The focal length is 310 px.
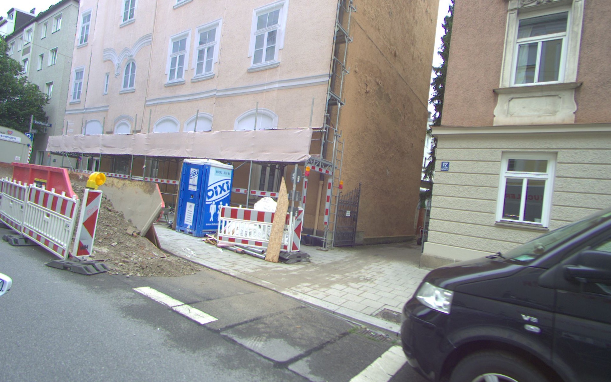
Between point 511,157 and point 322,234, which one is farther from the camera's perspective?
point 322,234

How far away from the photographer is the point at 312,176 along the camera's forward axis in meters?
11.1

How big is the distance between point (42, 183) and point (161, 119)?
844 cm

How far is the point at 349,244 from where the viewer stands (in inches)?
463

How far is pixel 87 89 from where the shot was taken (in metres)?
18.7

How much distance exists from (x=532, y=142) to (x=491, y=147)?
879 millimetres

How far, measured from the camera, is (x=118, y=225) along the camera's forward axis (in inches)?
279

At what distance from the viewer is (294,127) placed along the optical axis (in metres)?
9.98

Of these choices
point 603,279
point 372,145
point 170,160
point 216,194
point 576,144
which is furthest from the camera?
point 170,160

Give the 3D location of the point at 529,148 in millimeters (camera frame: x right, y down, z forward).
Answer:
(5455, -1214, 7703)

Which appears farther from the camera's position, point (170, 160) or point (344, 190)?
point (170, 160)

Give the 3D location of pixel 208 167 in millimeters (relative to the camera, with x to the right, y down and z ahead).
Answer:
(-2907, -914, 9283)

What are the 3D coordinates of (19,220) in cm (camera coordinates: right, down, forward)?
(-602, 41, 657)

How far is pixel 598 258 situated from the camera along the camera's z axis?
1910 millimetres

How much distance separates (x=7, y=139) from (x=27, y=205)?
388 inches

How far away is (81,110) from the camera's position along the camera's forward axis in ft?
62.4

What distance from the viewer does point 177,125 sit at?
13.5 metres

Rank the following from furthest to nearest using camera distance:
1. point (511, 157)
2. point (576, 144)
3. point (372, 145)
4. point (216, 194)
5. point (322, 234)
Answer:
1. point (372, 145)
2. point (322, 234)
3. point (216, 194)
4. point (511, 157)
5. point (576, 144)

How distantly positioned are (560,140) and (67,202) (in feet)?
33.7

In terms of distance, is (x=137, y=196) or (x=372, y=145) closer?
(x=137, y=196)

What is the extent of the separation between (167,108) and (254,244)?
9.13 metres

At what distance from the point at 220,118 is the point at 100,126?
9.93m

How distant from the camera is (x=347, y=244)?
11.5 metres
